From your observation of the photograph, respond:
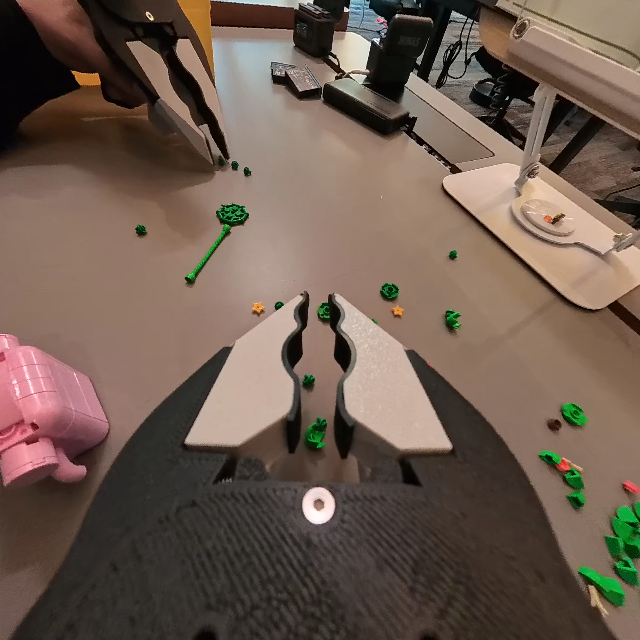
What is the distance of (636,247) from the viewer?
1.066ft

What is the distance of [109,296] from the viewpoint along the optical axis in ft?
0.657

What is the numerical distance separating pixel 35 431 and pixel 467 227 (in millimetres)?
381

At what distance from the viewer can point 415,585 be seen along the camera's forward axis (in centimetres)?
4.1

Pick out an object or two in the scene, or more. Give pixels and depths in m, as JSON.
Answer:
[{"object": "pink brick model", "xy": [41, 408], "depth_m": 0.116}]

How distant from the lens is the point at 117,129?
310 millimetres

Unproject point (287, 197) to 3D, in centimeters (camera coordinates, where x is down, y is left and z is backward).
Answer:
(-13.3, 3.5, -29.0)

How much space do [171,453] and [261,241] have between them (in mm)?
217

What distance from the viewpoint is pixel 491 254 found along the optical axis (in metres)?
0.288

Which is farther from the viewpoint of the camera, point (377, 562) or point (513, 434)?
point (513, 434)

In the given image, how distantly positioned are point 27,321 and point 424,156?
46.2cm

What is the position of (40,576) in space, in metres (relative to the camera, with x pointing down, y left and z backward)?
(0.117, 0.128, -0.123)

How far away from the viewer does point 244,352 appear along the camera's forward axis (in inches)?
3.63

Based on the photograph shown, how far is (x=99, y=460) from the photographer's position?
0.486ft

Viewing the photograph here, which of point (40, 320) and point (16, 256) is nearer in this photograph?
point (40, 320)

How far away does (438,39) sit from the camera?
1.813 meters

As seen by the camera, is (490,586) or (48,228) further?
(48,228)

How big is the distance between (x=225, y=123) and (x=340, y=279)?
11.11 inches
